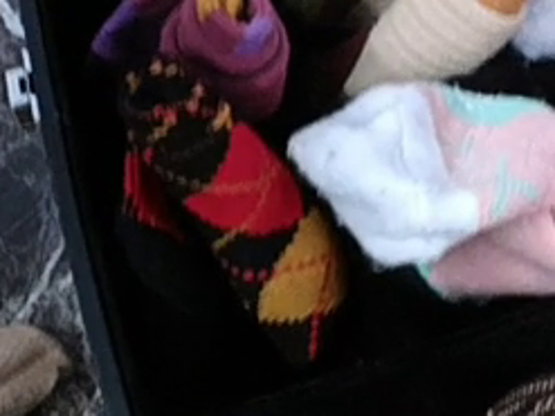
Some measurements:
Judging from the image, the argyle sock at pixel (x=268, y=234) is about 8.8 cm long.
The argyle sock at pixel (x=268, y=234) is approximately 3.1 cm in width.
